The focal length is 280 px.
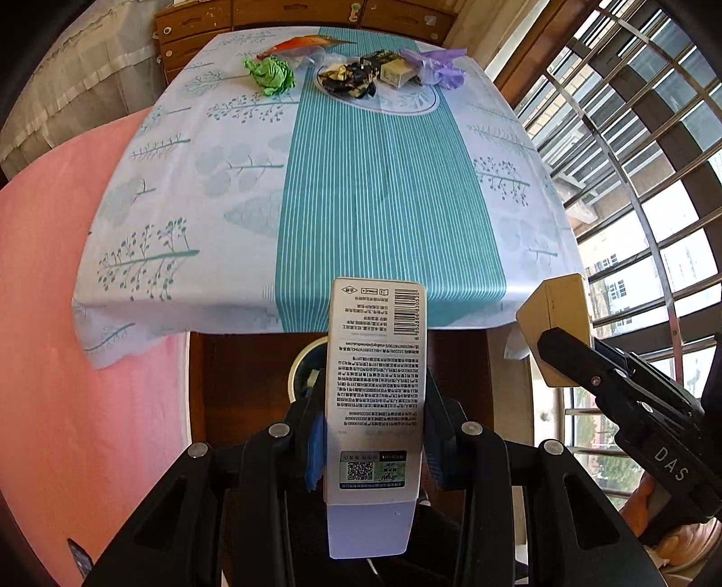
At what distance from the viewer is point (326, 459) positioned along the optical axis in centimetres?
8.7

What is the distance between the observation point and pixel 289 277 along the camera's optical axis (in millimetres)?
226

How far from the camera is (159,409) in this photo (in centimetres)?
35.1

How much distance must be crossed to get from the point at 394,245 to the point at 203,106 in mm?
344

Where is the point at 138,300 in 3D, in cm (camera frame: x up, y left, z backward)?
(0.9, 22.0, -19.1)

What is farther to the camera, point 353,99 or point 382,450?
point 353,99

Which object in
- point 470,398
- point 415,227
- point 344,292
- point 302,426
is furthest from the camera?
point 470,398

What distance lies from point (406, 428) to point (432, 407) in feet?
0.041

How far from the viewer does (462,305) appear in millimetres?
292

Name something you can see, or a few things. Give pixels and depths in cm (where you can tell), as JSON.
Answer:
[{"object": "green crumpled paper", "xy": [270, 76]}, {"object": "white printed box", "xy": [374, 389], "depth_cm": 9.4}, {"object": "tabletop", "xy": [388, 190], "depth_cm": 27.4}]

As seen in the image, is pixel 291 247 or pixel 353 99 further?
pixel 353 99

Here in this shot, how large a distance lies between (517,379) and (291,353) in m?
0.714

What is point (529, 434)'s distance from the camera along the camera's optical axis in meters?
0.655

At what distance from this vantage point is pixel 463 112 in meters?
0.363

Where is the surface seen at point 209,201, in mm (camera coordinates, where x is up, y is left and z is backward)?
(108, 163, -226)

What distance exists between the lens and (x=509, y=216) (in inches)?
12.30

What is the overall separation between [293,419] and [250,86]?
17.66 inches

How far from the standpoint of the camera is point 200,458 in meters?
0.061
